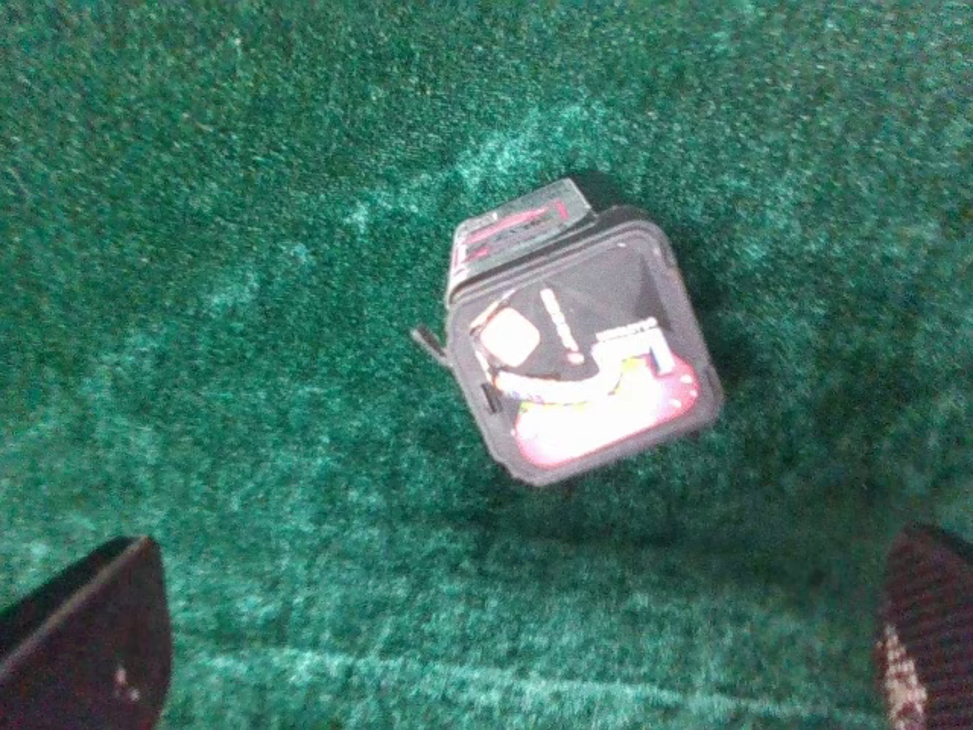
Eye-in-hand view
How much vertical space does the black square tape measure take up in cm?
8.1 centimetres.
